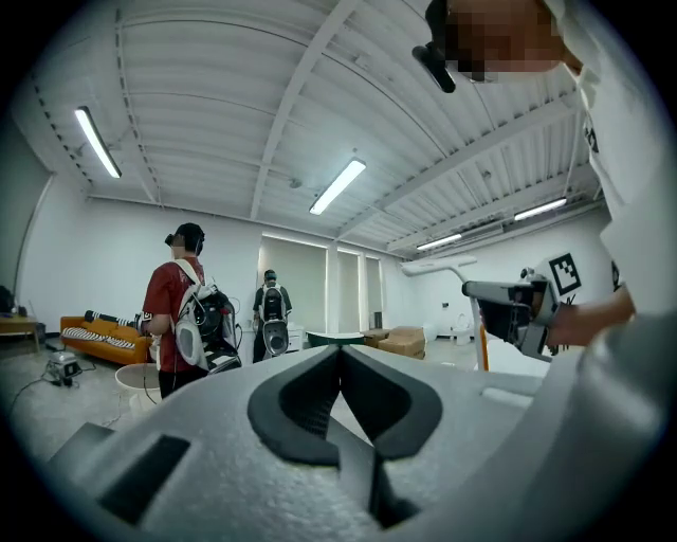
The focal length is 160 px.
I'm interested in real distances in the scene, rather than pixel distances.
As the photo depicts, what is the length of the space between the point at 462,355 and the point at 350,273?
10.475 feet

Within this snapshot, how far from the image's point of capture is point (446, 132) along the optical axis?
4.222ft

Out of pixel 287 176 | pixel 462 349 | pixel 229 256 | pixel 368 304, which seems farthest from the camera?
pixel 368 304

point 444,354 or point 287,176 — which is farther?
point 444,354

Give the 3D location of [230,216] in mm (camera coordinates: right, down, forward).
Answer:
(-1978, -901, 2482)

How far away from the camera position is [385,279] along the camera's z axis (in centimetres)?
460.8

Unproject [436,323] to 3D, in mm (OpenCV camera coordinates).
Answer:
(2910, 1723, 4229)

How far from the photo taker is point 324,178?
2.130 m

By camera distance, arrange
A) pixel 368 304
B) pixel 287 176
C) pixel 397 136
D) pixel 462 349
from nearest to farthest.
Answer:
1. pixel 397 136
2. pixel 287 176
3. pixel 462 349
4. pixel 368 304

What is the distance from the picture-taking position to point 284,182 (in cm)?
216.1

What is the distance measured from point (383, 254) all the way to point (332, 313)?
2.444 meters

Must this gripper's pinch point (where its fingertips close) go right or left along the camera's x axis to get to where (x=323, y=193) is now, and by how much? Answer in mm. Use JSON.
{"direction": "left", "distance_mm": 227}

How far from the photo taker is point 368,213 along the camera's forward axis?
2877mm

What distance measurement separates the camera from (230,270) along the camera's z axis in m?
2.507

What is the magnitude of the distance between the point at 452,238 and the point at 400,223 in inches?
50.71

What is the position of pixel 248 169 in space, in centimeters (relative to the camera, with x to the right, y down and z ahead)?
(-125.8, -132.6, 181.8)

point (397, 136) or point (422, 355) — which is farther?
point (422, 355)

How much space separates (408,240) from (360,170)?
290.9cm

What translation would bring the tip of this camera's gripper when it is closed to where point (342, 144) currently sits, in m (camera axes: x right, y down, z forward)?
(0.021, -1.472, 1.481)

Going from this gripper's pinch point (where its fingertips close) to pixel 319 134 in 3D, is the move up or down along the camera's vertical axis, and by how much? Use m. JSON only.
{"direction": "up", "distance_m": 1.502}

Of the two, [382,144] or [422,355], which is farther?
[422,355]

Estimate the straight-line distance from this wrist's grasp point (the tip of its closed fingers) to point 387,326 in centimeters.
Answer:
472.5

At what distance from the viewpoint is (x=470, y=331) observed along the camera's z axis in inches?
128.78

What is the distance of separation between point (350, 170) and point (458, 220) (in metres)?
2.793

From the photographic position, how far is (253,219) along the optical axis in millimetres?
2710

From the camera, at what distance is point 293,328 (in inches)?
98.48

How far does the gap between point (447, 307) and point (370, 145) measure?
14.718 ft
